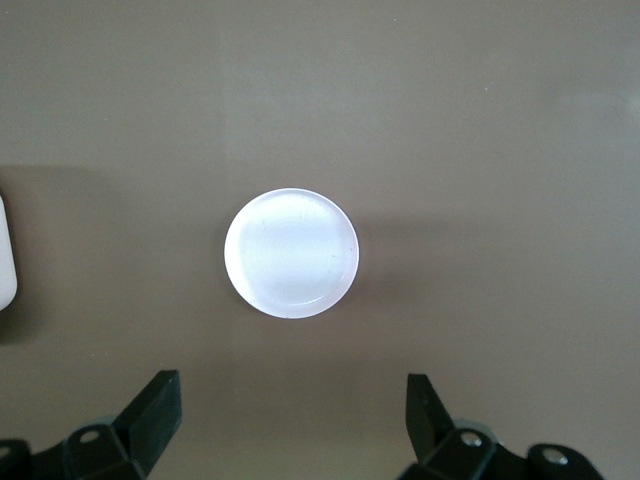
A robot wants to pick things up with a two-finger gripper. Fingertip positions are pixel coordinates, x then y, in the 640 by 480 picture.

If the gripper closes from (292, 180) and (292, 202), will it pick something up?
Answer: Yes

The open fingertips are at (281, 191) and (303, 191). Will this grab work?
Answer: No

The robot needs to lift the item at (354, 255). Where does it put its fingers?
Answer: [[336, 264], [362, 270]]

